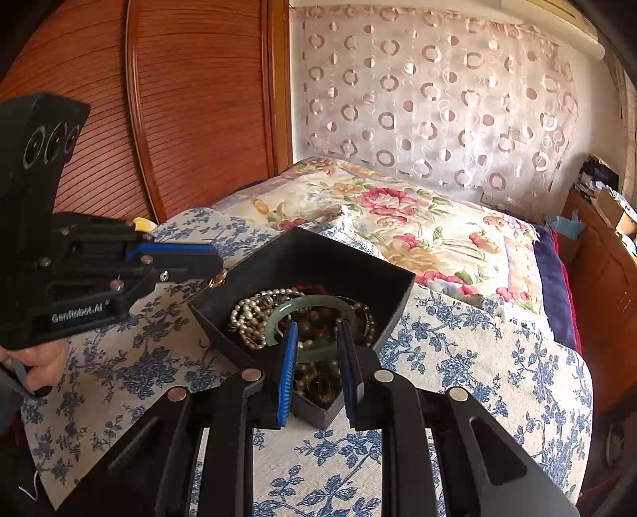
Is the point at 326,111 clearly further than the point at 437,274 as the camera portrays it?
Yes

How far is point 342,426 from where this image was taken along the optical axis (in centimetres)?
14.8

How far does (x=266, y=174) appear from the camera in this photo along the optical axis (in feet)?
4.152

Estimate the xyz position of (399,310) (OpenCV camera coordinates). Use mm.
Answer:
(61, 31, 173)

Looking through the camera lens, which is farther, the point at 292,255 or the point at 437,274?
the point at 437,274

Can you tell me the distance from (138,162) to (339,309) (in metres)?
0.900

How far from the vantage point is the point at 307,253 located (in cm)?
23.6

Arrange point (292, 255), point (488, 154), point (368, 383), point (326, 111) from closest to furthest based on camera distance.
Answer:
point (368, 383), point (292, 255), point (488, 154), point (326, 111)

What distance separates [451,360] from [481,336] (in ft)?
0.158

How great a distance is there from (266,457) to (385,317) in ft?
0.477

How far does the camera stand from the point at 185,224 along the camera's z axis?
1.205 feet

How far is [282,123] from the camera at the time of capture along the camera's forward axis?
1.894m

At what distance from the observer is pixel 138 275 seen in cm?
9.5

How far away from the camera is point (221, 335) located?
14.5 centimetres

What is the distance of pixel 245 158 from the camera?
1.092 metres

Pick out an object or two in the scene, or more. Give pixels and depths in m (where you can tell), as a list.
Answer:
- pale green bangle (275, 322)
- pearl strand (247, 318)
- wooden headboard (191, 99): 0.695 m
- black open box (358, 262): 0.206 m

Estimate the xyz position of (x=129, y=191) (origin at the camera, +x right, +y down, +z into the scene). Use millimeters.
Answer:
(-678, -279, 664)

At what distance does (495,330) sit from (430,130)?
182.7 cm
